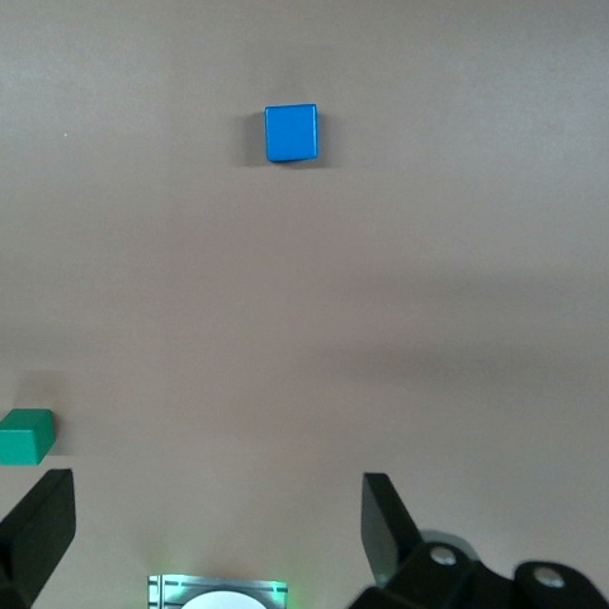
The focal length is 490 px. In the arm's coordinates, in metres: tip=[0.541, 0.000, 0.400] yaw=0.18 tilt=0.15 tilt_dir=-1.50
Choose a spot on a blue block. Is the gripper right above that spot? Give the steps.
Blue block: at (291, 126)
Spot straight below the gripper: (247, 265)
Offset right in the picture ≈ 0.044 m
Offset up in the picture ≈ 0.143 m
Picture right, in the arm's axes = (cos(yaw), sin(yaw)) = (cos(0.18), sin(0.18)) = (0.984, 0.179)
Picture up, in the arm's axes = (-sin(yaw), cos(yaw)) = (-0.179, 0.984)
Move = offset right · picture right + offset up · picture up = 0.044 · (0.984, 0.179) + 0.143 · (-0.179, 0.984) = (0.018, 0.149) m
New position = tip + move = (0.541, 0.000) + (0.018, 0.149) = (0.559, 0.149) m
Length of the move = √(0.018² + 0.149²) = 0.150 m
Lined up (within 0.02 m)? 0.150 ≥ 0.02, so no
